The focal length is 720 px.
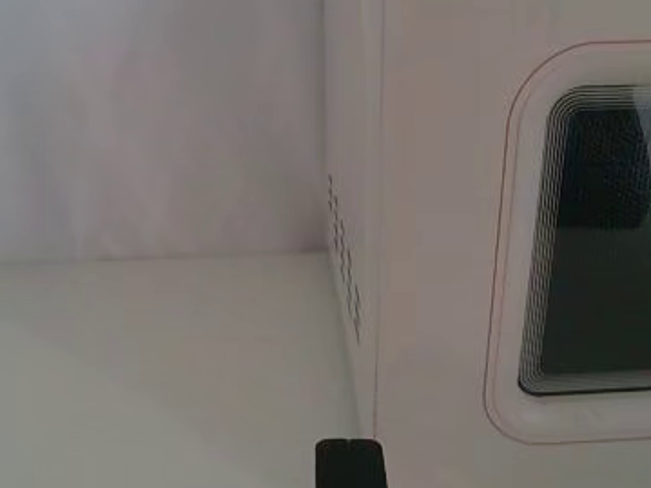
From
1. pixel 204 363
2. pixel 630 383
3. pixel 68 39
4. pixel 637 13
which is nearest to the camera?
pixel 637 13

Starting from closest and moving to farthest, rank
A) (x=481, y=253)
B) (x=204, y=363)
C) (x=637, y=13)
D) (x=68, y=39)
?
(x=637, y=13), (x=481, y=253), (x=204, y=363), (x=68, y=39)

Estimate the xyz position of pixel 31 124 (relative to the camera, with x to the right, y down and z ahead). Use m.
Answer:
(-0.216, -0.088, 0.518)

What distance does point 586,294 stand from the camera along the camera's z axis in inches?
10.66

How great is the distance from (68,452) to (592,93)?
30.2cm

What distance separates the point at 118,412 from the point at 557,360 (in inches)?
9.43

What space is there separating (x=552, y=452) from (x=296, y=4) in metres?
0.34

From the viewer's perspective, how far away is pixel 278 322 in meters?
0.48

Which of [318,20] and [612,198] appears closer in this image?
[612,198]

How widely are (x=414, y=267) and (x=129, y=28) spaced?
1.088ft

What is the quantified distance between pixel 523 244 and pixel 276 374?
0.21 m

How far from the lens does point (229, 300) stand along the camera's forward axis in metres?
0.51

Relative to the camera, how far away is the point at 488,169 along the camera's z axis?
0.24 meters

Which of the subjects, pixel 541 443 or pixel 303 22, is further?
pixel 303 22

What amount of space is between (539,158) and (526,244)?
3.2 cm

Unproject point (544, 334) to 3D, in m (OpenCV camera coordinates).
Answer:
(0.083, 0.034, 0.276)

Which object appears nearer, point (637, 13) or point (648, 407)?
point (637, 13)

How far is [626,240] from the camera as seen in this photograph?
263 millimetres

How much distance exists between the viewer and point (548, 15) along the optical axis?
218 mm

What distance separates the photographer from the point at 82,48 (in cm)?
49.7

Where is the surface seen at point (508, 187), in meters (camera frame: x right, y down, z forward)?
(0.062, -0.019, 0.244)

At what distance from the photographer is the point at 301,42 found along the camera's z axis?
504 millimetres

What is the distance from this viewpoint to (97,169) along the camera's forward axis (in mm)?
536
